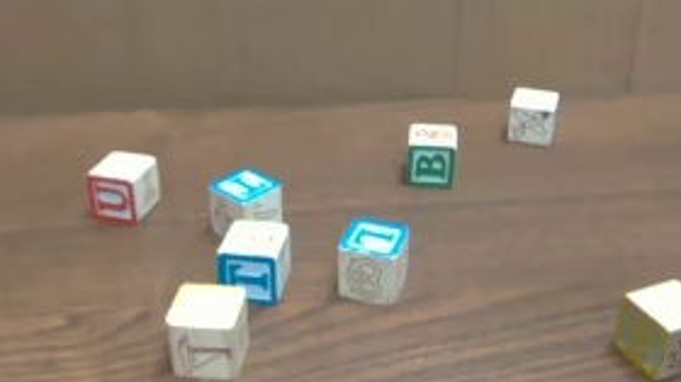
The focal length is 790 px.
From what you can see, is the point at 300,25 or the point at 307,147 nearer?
the point at 307,147

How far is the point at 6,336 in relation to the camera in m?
0.377

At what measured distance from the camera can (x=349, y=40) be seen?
62.2 cm

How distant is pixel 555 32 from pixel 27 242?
0.423 meters

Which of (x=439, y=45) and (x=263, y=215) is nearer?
(x=263, y=215)

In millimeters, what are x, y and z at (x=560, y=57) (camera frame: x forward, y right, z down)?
(640, 179, -108)

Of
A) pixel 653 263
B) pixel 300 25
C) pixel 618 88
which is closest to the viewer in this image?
pixel 653 263

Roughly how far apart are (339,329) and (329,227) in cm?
9.5

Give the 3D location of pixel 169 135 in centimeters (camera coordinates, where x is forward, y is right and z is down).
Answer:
(58.2, -12.6, -4.1)

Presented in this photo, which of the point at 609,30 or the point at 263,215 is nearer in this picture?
the point at 263,215

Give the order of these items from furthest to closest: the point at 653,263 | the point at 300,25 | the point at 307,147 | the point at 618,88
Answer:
the point at 618,88 → the point at 300,25 → the point at 307,147 → the point at 653,263

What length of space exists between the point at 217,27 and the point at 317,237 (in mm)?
234

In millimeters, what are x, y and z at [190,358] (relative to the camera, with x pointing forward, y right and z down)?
(347, -66, 74)

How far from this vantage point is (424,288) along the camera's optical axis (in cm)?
41.3

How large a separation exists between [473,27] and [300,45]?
0.137 m

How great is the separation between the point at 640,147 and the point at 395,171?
0.182 m

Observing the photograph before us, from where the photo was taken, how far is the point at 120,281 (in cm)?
41.8

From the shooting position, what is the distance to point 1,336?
1.238 ft

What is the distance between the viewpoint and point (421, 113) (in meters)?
0.619

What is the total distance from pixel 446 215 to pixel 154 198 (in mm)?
177

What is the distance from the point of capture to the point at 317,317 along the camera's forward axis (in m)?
0.392

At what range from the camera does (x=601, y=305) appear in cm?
40.0

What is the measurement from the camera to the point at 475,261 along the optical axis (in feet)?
1.424
